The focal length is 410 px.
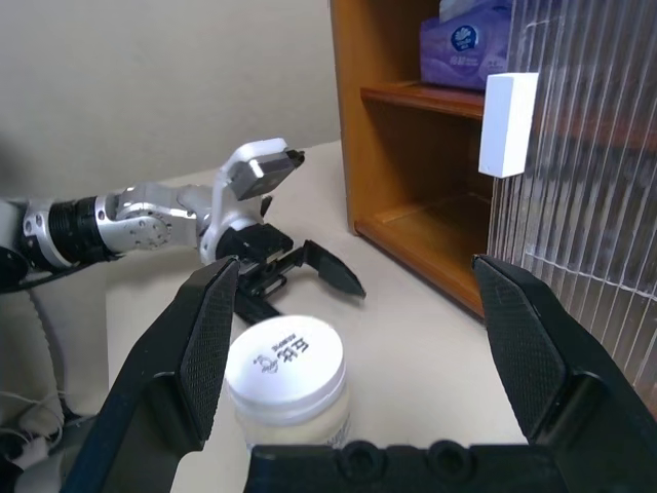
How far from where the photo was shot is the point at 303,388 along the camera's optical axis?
0.533 feet

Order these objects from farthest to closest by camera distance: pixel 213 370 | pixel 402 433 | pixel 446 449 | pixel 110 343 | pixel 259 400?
1. pixel 110 343
2. pixel 402 433
3. pixel 259 400
4. pixel 213 370
5. pixel 446 449

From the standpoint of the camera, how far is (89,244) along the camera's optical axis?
349mm

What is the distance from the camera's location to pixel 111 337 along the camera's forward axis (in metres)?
0.338

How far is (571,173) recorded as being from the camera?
207mm

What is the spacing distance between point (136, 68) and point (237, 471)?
2.960 ft

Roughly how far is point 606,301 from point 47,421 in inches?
51.76

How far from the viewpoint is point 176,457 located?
7.4 centimetres

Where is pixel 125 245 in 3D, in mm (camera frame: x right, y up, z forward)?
(-175, 0, 356)

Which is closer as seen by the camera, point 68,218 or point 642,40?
point 642,40

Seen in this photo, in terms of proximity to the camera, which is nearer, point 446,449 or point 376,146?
point 446,449

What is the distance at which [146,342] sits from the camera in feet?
0.236

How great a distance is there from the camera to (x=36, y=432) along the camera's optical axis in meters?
1.068

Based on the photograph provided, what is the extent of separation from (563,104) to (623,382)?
179mm

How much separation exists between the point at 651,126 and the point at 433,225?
241 mm

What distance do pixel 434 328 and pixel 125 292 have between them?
0.297m

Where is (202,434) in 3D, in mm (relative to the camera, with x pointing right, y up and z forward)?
(-23, -36, 75)

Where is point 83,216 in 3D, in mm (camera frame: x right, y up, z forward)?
(-207, 26, 345)

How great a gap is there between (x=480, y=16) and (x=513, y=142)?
129 mm

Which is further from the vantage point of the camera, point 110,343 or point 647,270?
point 110,343

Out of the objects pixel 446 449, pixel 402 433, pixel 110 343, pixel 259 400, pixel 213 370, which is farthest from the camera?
pixel 110 343

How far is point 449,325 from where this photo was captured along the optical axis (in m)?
0.320

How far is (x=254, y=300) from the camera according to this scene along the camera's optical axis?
312mm
